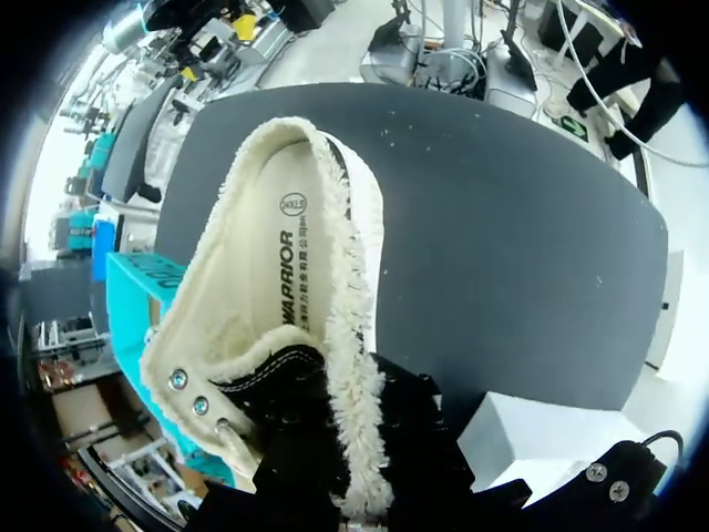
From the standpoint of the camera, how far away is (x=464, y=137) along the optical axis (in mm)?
260

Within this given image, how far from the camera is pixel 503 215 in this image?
25.2cm

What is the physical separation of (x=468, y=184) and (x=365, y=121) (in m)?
0.175

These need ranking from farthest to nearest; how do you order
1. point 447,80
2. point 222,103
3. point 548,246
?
1. point 447,80
2. point 222,103
3. point 548,246

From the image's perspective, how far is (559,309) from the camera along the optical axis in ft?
0.759

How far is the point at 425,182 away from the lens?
277mm

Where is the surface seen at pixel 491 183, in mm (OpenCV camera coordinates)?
(169, -115, 255)

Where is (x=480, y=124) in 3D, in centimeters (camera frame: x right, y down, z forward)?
(16.9, -21.0, 25.3)

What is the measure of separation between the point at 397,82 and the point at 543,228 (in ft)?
3.237

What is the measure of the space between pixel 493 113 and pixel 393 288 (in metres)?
0.302

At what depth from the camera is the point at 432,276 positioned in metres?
0.280

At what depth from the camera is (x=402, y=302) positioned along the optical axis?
0.954 feet

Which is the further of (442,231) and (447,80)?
(447,80)

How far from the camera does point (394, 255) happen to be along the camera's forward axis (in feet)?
0.953

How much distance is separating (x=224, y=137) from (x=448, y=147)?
438mm

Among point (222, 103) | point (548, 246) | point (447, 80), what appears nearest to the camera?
point (548, 246)

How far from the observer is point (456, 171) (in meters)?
0.266

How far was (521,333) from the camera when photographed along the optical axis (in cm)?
24.9

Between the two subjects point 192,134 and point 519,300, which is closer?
point 519,300

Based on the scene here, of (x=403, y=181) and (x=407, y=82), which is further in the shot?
(x=407, y=82)

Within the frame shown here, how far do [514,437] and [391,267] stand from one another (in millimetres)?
253

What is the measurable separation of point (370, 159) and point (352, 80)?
1254mm

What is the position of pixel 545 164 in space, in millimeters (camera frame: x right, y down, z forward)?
(263, -154, 230)
